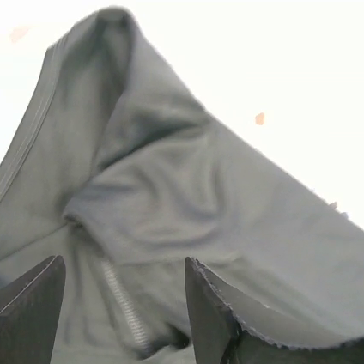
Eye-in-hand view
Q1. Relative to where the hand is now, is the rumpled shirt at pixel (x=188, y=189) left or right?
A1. Right

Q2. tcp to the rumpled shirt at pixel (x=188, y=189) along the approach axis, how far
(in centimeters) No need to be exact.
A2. 11 cm

